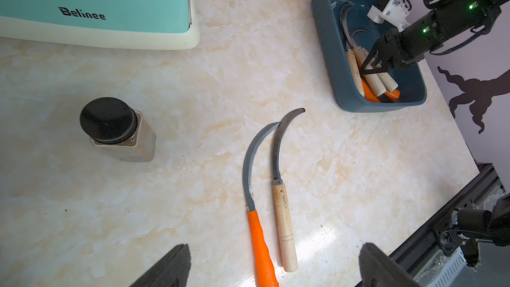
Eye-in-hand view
Q1. Facing the camera, which way do I nudge the wood-handled sickle at (288, 252) so it gets nearer the mint-green toaster at (123, 17), my left or right?
A. right
B. left
A1. A.

Q2. If the wood-handled sickle at (288, 252) drifted to the left in the image, would it gain clearance from the mint-green toaster at (123, 17)?
A. yes
B. no
A2. B.

